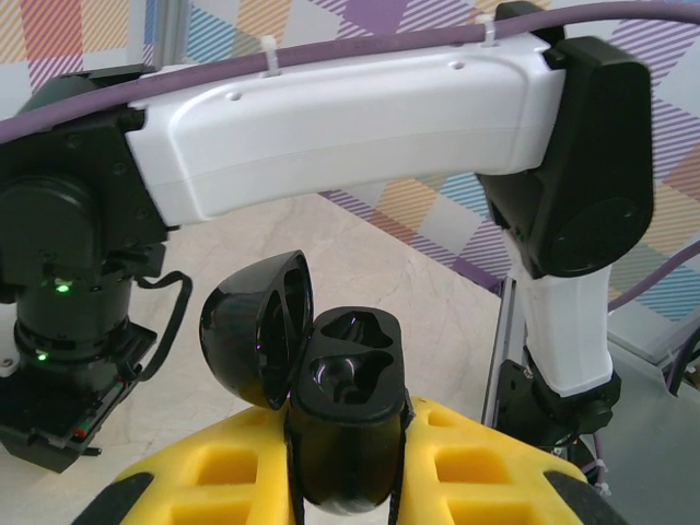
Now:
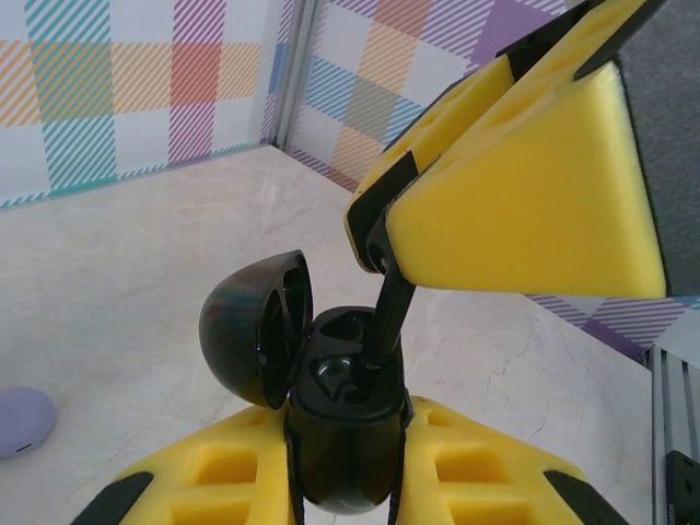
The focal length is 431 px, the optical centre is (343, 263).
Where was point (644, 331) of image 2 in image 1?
[501, 265]
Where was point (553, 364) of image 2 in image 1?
[419, 299]
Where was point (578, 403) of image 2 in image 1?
[436, 329]
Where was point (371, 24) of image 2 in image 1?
out of view
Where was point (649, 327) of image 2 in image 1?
[503, 262]
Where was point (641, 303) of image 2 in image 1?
[496, 242]
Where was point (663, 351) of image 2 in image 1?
[513, 281]
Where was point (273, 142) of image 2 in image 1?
hidden
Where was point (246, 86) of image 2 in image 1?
[117, 37]
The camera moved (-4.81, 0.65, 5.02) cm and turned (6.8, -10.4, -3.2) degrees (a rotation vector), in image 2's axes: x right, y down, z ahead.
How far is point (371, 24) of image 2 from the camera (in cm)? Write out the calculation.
Match in image 1: out of view, so can't triangulate
Estimated depth ≈ 69.7 cm
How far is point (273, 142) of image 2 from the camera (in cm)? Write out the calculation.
Match in image 1: hidden, so can't triangulate
Estimated depth ≈ 85.6 cm
